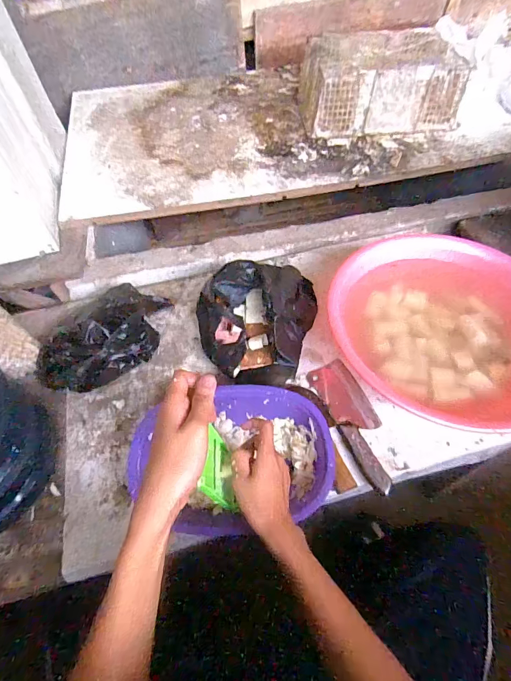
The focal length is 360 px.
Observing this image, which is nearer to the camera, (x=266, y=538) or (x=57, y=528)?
(x=266, y=538)

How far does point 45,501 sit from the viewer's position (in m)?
0.572

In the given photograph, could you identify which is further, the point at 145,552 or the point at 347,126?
the point at 347,126

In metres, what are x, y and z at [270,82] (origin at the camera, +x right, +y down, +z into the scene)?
(0.055, -0.946, 1.307)

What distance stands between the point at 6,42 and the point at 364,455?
3.940 ft

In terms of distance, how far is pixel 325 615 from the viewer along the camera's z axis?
0.394m

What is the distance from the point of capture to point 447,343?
67.0cm

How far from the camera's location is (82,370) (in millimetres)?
649

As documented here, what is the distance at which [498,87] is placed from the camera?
144.0cm

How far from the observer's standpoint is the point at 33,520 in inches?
22.00

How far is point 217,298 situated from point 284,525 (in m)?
0.383

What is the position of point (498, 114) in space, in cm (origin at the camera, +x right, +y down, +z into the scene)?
(77.5, -72.2, 113.6)

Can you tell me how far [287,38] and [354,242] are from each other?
98.0cm

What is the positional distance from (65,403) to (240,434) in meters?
0.336

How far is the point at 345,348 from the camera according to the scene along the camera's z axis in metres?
0.601

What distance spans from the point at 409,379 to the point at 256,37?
54.75 inches

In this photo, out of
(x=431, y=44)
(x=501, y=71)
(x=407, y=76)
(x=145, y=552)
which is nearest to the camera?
(x=145, y=552)

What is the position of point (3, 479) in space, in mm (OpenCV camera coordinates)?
(-358, 198, 507)

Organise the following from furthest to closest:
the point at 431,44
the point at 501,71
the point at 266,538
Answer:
1. the point at 501,71
2. the point at 431,44
3. the point at 266,538

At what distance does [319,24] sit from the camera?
4.270 feet

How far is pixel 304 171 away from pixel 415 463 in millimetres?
800

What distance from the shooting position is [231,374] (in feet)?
2.204

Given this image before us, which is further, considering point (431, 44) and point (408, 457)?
point (431, 44)
